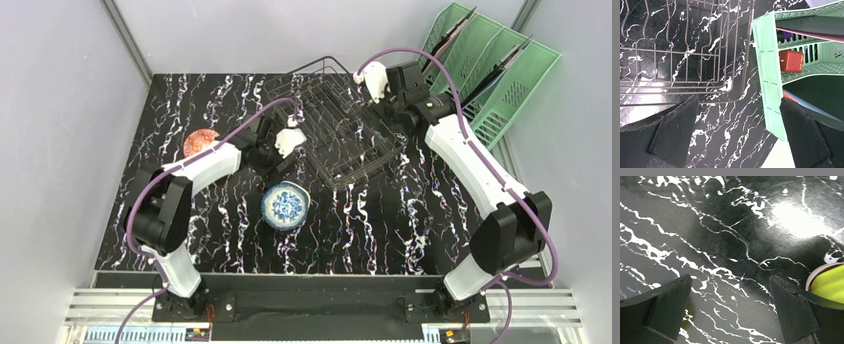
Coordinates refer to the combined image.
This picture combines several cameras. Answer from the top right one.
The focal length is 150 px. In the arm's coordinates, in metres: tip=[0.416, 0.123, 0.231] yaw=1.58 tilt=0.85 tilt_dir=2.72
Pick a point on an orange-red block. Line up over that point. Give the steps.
Orange-red block: pixel (791, 61)
Going straight down, the gripper lands at: (700, 79)
Gap right in the picture ≈ 0.224 m
Gap up in the picture ≈ 0.042 m
Picture right, in the arm's axes = (cos(yaw), sin(yaw)) = (cos(1.58), sin(1.58)) = (-0.009, 1.000)
Picture up, in the arm's axes = (-sin(yaw), cos(yaw)) = (-1.000, -0.009)
Move = gap right * picture right + gap up * picture up = 0.224 * (-0.009, 1.000) + 0.042 * (-1.000, -0.009) = (-0.044, 0.224) m
New position = tip + move = (0.416, 0.123) + (-0.044, 0.224) = (0.372, 0.347) m
Distance to move = sqrt((-0.044)^2 + 0.224^2) = 0.228 m
Already lined up (within 0.02 m)? 0.228 >= 0.02, so no
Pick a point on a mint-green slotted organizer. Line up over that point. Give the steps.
Mint-green slotted organizer: pixel (767, 72)
Going straight down, the gripper lands at: (700, 79)
Gap right in the picture ≈ 0.163 m
Gap up in the picture ≈ 0.014 m
Picture right, in the arm's axes = (cos(yaw), sin(yaw)) = (cos(1.58), sin(1.58)) = (-0.009, 1.000)
Picture up, in the arm's axes = (-sin(yaw), cos(yaw)) = (-1.000, -0.009)
Move = gap right * picture right + gap up * picture up = 0.163 * (-0.009, 1.000) + 0.014 * (-1.000, -0.009) = (-0.015, 0.163) m
New position = tip + move = (0.416, 0.123) + (-0.015, 0.163) = (0.401, 0.286) m
Distance to move = sqrt((-0.015)^2 + 0.163^2) = 0.164 m
Already lined up (within 0.02 m)? 0.164 >= 0.02, so no
